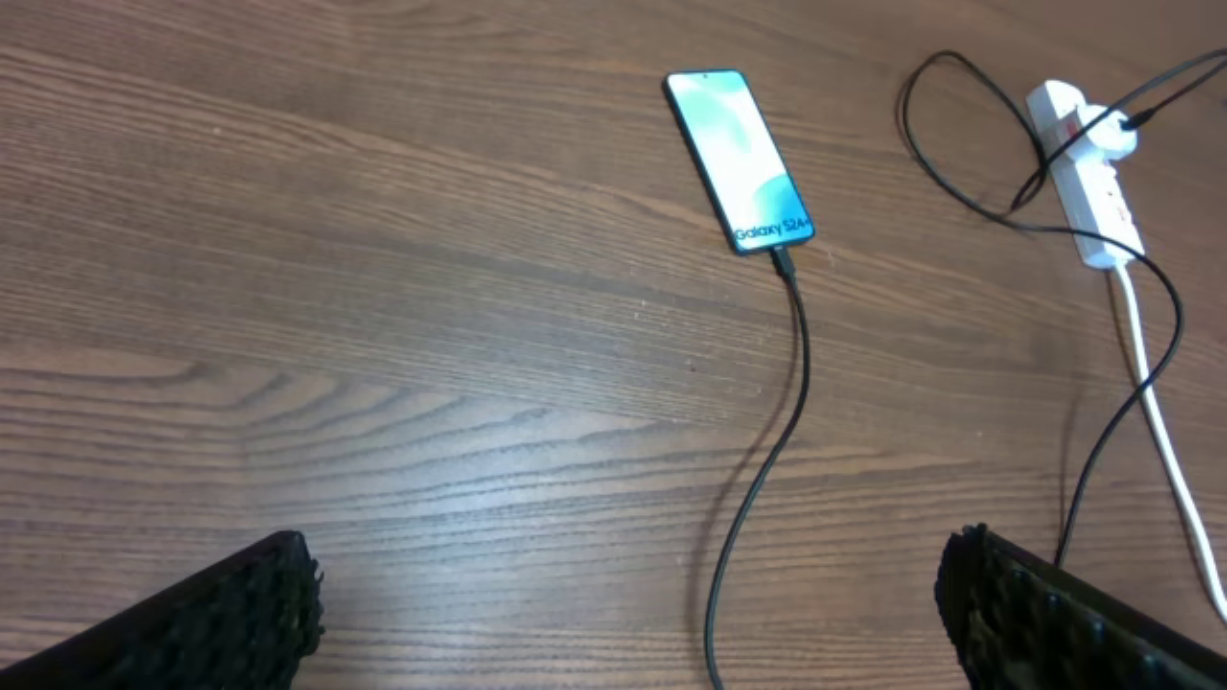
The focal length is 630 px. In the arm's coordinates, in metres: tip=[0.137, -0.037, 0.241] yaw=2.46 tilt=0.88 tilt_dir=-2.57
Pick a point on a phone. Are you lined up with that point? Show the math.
Phone: at (748, 181)
Where the gripper would land if lowered straight down: (431, 576)
Error right in the image ≈ 0.200 m
Error up in the image ≈ 0.283 m
Image right, in the arm's axes = (cos(yaw), sin(yaw)) = (cos(2.46), sin(2.46)) = (-0.777, 0.630)
Image up, in the arm's axes = (-sin(yaw), cos(yaw)) = (-0.630, -0.777)
Move = error right × image right + error up × image up = 0.200 × (-0.777, 0.630) + 0.283 × (-0.630, -0.777) = (-0.334, -0.094) m
Goal = tip + move = (0.137, -0.037) + (-0.334, -0.094) = (-0.197, -0.131) m
Length of the move = √((-0.334)² + (-0.094)²) = 0.347 m
Lined up (within 0.02 m)? 0.347 ≥ 0.02, so no
